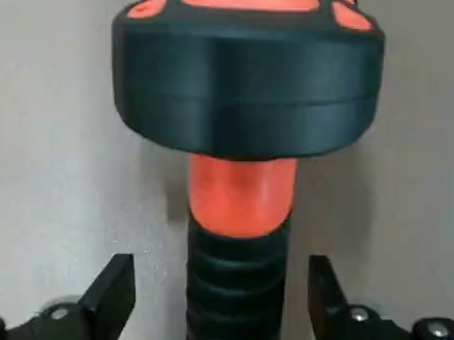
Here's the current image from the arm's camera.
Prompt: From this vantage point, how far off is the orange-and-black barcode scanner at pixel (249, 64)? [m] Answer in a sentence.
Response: I'd estimate 0.086 meters.

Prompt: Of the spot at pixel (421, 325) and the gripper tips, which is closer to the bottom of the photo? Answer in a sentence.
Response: The spot at pixel (421, 325) is closer to the bottom edge than the gripper tips.

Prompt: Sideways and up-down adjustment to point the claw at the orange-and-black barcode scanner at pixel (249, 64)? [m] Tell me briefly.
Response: About 0.010 meters to the right and 0.076 meters up.

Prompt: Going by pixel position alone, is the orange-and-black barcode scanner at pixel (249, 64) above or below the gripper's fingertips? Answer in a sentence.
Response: In the camera image, the orange-and-black barcode scanner at pixel (249, 64) is above the gripper's fingertips.

